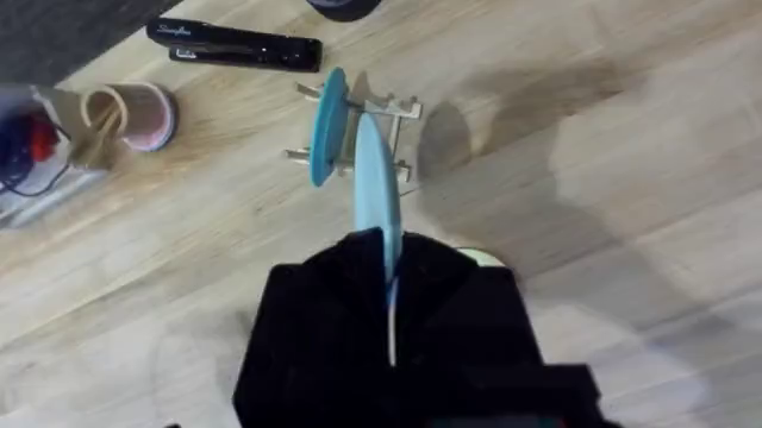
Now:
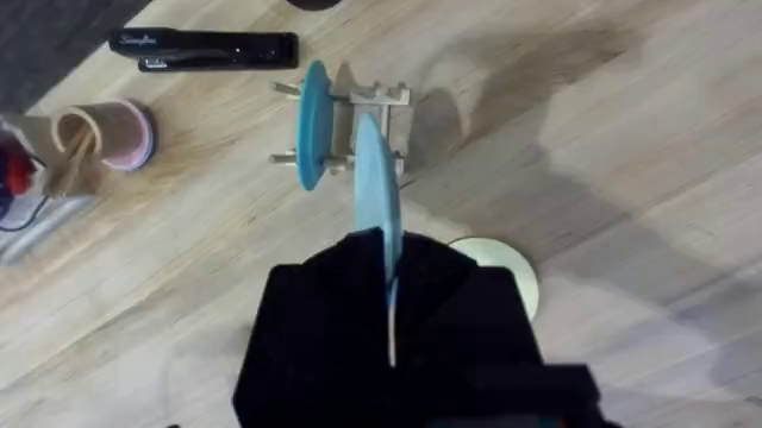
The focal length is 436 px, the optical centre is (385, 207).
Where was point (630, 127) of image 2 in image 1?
[622, 161]
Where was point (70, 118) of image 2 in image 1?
[100, 95]
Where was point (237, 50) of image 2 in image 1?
[263, 50]
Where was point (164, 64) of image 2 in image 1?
[194, 55]
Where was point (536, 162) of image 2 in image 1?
[532, 184]
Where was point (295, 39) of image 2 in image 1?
[320, 46]
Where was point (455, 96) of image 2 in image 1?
[462, 115]
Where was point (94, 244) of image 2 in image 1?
[104, 218]
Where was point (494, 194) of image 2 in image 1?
[490, 210]
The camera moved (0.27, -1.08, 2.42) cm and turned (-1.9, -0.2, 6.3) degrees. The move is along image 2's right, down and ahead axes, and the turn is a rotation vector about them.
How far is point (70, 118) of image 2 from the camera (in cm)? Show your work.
Match in image 1: (100, 95)
Lens distortion: small
With the camera's turn undone = (100, 95) rotated by (1.9, 0.2, -6.3) degrees = (89, 112)
Shift in x = 89 - 70 = 19 px
Pixels from centre = 89 - 385 = -296 px
Depth = (focal length × move right - pixels from centre × move ahead) / shift = (436 × 0.27 - (-296) × 2.42) / 19 = (117.72 - (-716.32)) / 19 = 834.04 / 19 = 43.9 cm
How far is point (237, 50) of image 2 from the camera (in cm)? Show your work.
Match in image 1: (263, 50)
Lens distortion: small
With the camera's turn undone = (263, 50) rotated by (1.9, 0.2, -6.3) degrees = (246, 48)
Shift in x = 246 - 237 = 9 px, too small to triangulate
Depth ≈ 42.3 cm
